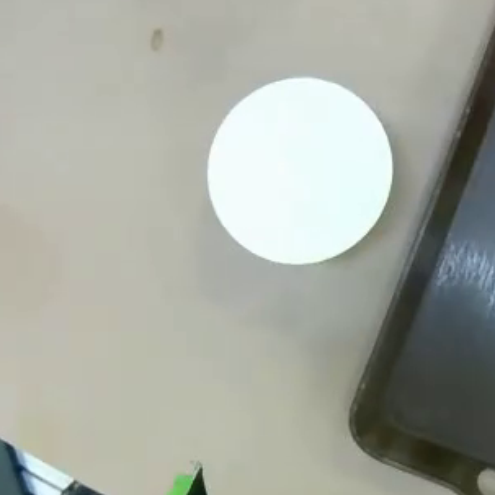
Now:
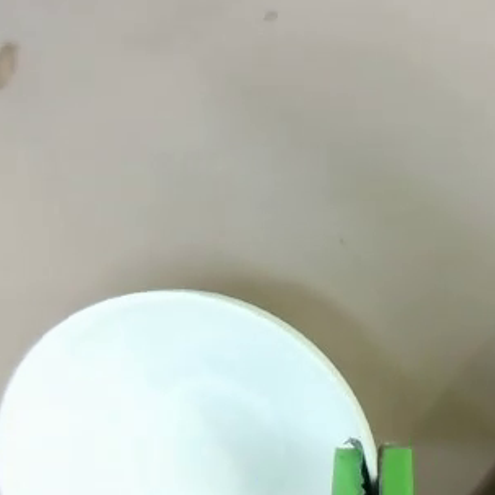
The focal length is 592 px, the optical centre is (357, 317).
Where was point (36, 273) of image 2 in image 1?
[197, 125]
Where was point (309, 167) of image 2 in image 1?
[312, 40]
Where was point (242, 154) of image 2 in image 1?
[282, 44]
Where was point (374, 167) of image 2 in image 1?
[340, 31]
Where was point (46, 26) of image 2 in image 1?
[174, 19]
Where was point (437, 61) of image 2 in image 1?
out of view
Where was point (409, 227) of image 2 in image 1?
[362, 50]
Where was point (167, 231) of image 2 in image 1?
[257, 85]
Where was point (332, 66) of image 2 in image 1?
out of view
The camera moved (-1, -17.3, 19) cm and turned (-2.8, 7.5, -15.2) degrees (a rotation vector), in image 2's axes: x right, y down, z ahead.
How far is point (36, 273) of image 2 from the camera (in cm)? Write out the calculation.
In image 1: (197, 125)
Lens distortion: too large to triangulate
Depth by eye: about 18.5 cm
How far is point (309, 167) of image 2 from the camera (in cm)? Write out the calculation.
In image 1: (312, 40)
Lens distortion: too large to triangulate
Depth by eye: about 17.8 cm
